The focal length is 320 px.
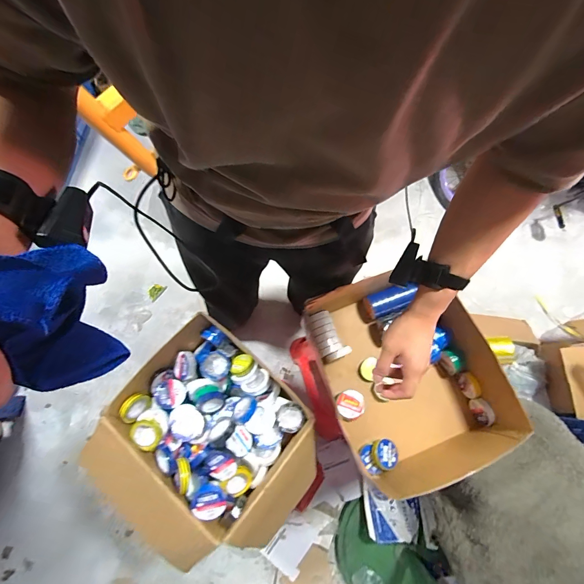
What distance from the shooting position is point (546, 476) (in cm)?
85.9

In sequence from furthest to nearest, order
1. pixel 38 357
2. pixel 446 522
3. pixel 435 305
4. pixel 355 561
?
pixel 355 561 > pixel 446 522 > pixel 435 305 > pixel 38 357

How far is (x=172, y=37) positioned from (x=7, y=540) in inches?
70.98

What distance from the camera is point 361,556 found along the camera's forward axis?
116.4 cm

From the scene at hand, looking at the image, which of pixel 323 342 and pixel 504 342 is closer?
pixel 323 342

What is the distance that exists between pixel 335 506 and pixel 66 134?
139.8cm

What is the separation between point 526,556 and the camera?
31.40 inches

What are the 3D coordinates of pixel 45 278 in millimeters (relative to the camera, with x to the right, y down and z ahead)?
(-153, -8, 200)

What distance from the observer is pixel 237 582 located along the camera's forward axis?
1178 mm

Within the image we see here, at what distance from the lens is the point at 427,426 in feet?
2.786

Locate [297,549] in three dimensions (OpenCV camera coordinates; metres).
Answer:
(0.020, 0.957, 1.202)

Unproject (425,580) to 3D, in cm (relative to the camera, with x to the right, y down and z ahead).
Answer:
(41.5, 89.9, 100.8)

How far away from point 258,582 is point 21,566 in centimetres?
86.9

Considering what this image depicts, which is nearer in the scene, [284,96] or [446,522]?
[284,96]

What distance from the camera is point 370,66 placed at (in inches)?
8.20

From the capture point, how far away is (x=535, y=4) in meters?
0.172

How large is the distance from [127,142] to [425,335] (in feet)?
3.258

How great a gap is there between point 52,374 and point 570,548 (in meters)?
1.102

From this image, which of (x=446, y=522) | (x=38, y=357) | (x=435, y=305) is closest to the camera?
(x=38, y=357)

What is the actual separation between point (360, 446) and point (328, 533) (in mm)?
636

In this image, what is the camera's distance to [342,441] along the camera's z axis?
4.307 ft

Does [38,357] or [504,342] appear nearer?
[38,357]

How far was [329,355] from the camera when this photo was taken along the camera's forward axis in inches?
32.69
